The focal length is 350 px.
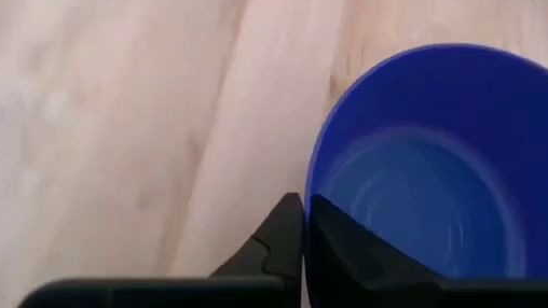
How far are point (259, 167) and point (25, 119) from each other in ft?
0.314

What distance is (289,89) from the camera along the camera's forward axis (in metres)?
0.158

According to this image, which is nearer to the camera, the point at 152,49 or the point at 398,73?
the point at 398,73

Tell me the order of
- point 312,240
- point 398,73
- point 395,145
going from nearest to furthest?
point 312,240, point 398,73, point 395,145

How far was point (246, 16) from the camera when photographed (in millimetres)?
163

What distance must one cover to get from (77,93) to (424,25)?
0.167m

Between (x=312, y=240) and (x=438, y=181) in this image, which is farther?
(x=438, y=181)

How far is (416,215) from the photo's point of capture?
0.142m

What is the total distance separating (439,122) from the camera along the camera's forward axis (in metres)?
0.141

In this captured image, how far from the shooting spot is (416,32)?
17.5 cm

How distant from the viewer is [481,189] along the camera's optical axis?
0.145 m

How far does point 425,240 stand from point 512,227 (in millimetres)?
36

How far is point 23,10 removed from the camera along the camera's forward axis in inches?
5.80

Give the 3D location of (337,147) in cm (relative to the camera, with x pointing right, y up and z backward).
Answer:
(2.3, 0.3, -12.8)

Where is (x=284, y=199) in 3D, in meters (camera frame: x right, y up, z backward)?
(0.003, -0.013, -0.100)

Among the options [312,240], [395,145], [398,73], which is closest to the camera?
[312,240]

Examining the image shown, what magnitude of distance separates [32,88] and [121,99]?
3.5 cm

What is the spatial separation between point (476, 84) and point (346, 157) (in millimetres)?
55

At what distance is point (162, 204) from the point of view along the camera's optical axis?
0.138 m

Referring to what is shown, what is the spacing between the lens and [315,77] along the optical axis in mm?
161

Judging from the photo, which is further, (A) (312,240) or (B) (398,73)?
(B) (398,73)

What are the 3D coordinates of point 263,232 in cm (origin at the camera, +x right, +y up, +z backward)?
(-0.2, -1.7, -7.8)

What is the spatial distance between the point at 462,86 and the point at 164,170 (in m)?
0.120
